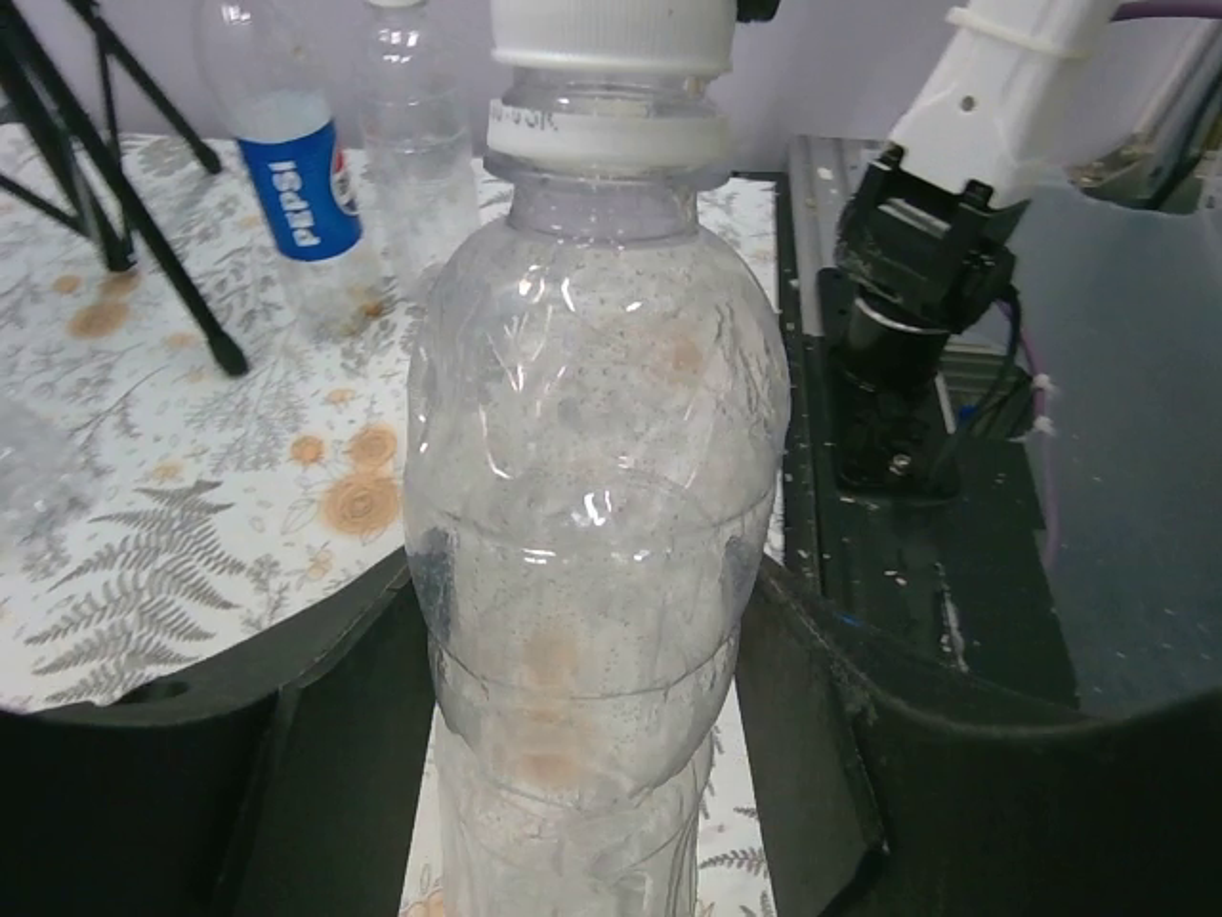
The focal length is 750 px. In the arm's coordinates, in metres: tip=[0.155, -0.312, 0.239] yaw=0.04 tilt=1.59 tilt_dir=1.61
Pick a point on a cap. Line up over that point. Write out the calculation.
Cap: pixel (613, 37)
Where the gripper would land: (589, 556)
Offset right in the image ≈ 0.003 m
Offset up in the image ≈ 0.007 m
Image right, in the arm's axes = (cos(yaw), sin(yaw)) = (cos(0.04), sin(0.04)) = (0.999, 0.040)
Image up, in the arm's axes = (-sin(yaw), cos(yaw)) = (-0.040, 0.999)
Move = offset right × image right + offset up × image up = 0.003 × (0.999, 0.040) + 0.007 × (-0.040, 0.999) = (0.003, 0.007) m
Goal = tip + move = (0.155, -0.312) + (0.003, 0.007) = (0.158, -0.305) m
Distance to move = √(0.003² + 0.007²) = 0.008 m
Lined up before the move (within 0.02 m)? 0.008 < 0.02, so yes
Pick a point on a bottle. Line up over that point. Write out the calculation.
Bottle: pixel (260, 67)
Where the gripper would land: (589, 556)
Offset right in the image ≈ -0.168 m
Offset up in the image ≈ 0.312 m
Image right, in the arm's axes = (cos(yaw), sin(yaw)) = (cos(0.04), sin(0.04)) = (0.999, 0.040)
Image up, in the arm's axes = (-sin(yaw), cos(yaw)) = (-0.040, 0.999)
Move = offset right × image right + offset up × image up = -0.168 × (0.999, 0.040) + 0.312 × (-0.040, 0.999) = (-0.180, 0.305) m
Goal = tip + move = (0.155, -0.312) + (-0.180, 0.305) = (-0.025, -0.007) m
Distance to move = √((-0.180)² + 0.305²) = 0.354 m
Lined up before the move (within 0.02 m)? 0.354 ≥ 0.02, so no
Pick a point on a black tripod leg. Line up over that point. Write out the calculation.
Black tripod leg: pixel (83, 128)
Where the gripper would land: (589, 556)
Offset right in the image ≈ -0.274 m
Offset up in the image ≈ 0.312 m
Image right, in the arm's axes = (cos(yaw), sin(yaw)) = (cos(0.04), sin(0.04)) = (0.999, 0.040)
Image up, in the arm's axes = (-sin(yaw), cos(yaw)) = (-0.040, 0.999)
Move = offset right × image right + offset up × image up = -0.274 × (0.999, 0.040) + 0.312 × (-0.040, 0.999) = (-0.286, 0.301) m
Goal = tip + move = (0.155, -0.312) + (-0.286, 0.301) = (-0.131, -0.011) m
Distance to move = √((-0.286)² + 0.301²) = 0.415 m
Lined up before the move (within 0.02 m)? 0.415 ≥ 0.02, so no
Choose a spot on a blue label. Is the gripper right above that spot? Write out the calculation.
Blue label: pixel (298, 176)
Where the gripper would land: (589, 556)
Offset right in the image ≈ -0.164 m
Offset up in the image ≈ 0.307 m
Image right, in the arm's axes = (cos(yaw), sin(yaw)) = (cos(0.04), sin(0.04)) = (0.999, 0.040)
Image up, in the arm's axes = (-sin(yaw), cos(yaw)) = (-0.040, 0.999)
Move = offset right × image right + offset up × image up = -0.164 × (0.999, 0.040) + 0.307 × (-0.040, 0.999) = (-0.176, 0.300) m
Goal = tip + move = (0.155, -0.312) + (-0.176, 0.300) = (-0.021, -0.012) m
Distance to move = √((-0.176)² + 0.300²) = 0.348 m
Lined up (within 0.02 m)? 0.348 ≥ 0.02, so no
